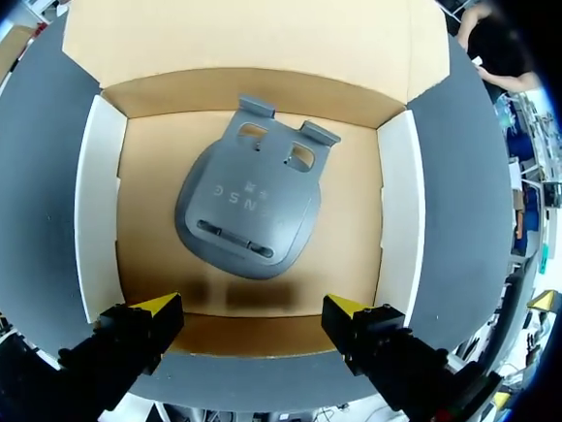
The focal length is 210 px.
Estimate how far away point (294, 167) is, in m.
0.105
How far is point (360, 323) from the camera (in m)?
0.063
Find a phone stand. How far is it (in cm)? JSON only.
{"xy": [247, 205], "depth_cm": 10.0}
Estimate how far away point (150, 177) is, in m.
0.114
